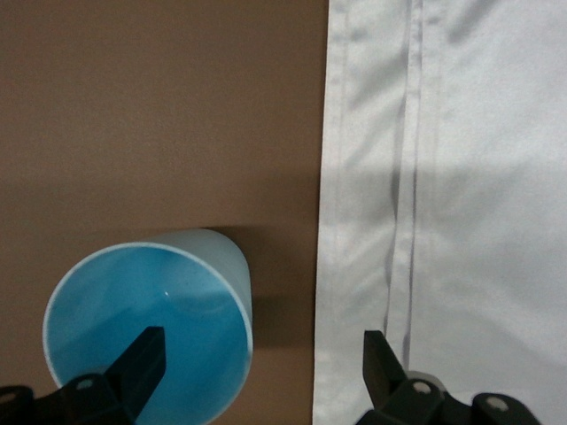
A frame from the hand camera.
**Question:** If I'm looking through this camera, how far away is point (438,158) in mm? Answer in a sentence.
**Answer:** The z-distance from the camera to point (438,158) is 193 mm.

**Question:** Who's farther from the camera here, point (466,321) or point (102,411)? Answer in a sentence.
**Answer:** Seen from the camera, of point (466,321) and point (102,411) the further one is point (466,321).

**Question:** How far into the scene is point (232,81), counting from the camera in mm? Answer in a sentence.
**Answer:** The image puts point (232,81) at a depth of 189 mm.

**Question:** What distance separates point (246,19) from the camera in mm? Answer in a sentence.
**Answer:** The depth of point (246,19) is 184 mm.

**Question:** If I'm looking through this camera, how far away is point (45,92) in mm? Answer in a sentence.
**Answer:** Point (45,92) lies at roughly 189 mm from the camera.

**Question:** Distance of point (438,158) relative to point (246,19) in mm? Answer in a sentence.
**Answer:** Between point (246,19) and point (438,158), the distance is 130 mm.

**Question:** Work out how far point (224,312) is from the camera's viewpoint. Measure in mm. Answer in a sentence.
**Answer:** Along the camera's viewing axis, point (224,312) is 204 mm out.

